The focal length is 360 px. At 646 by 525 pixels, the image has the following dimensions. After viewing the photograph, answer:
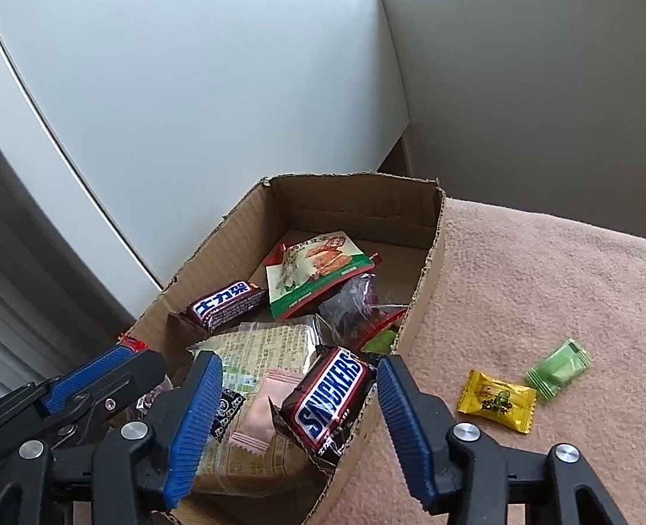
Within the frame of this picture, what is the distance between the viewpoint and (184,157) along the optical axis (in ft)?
0.99

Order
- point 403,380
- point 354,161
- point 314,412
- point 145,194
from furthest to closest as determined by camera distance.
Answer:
point 354,161
point 145,194
point 314,412
point 403,380

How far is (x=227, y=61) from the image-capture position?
1.036ft

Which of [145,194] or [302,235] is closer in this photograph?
[145,194]

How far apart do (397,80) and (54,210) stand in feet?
2.12

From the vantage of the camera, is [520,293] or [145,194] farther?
[145,194]

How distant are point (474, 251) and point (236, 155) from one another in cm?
24.6

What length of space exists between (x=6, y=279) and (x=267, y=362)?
0.30 m

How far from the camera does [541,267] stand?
242 millimetres

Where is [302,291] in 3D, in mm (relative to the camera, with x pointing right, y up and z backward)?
(-14, -20, -246)

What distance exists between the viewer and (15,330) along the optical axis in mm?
283

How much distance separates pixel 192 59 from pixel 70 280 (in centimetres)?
26.8

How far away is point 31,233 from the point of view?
0.28 meters

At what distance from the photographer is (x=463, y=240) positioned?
0.28m

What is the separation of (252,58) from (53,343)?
0.39m

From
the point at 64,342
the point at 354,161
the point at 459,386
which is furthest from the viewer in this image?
the point at 354,161

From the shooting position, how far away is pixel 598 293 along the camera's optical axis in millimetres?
210

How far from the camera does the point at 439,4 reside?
505 mm

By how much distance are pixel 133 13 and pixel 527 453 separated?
356 mm

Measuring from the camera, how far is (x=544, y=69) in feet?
1.60

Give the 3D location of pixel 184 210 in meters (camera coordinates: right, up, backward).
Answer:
(-0.126, 0.048, -0.315)

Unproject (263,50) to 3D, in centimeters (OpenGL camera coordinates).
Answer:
(-6.2, 23.7, -35.3)

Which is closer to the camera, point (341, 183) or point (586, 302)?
point (586, 302)
